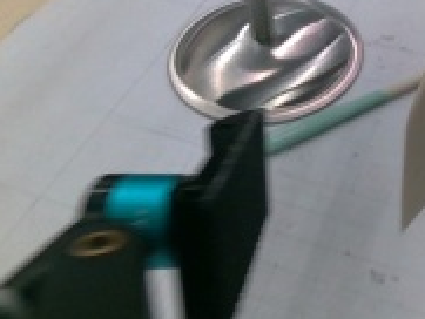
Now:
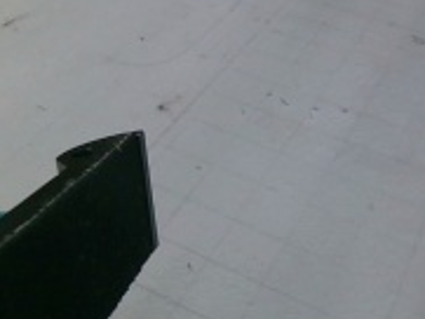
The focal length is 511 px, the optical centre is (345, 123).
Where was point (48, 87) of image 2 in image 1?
out of view
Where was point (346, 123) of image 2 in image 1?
out of view
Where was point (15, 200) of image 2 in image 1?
out of view
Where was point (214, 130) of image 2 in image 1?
out of view
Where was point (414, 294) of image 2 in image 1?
out of view
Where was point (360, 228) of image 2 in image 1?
out of view
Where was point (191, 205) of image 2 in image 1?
out of view
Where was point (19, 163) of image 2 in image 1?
out of view
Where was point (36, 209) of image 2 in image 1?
on the gripper
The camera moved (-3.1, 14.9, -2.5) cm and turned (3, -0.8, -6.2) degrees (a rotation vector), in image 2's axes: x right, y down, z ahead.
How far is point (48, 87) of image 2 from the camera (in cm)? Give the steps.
In image 1: out of view, so can't triangulate
Depth by eye ≈ 25.3 cm
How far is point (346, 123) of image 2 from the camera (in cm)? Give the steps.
In image 1: out of view, so can't triangulate
Depth by eye ≈ 25.0 cm
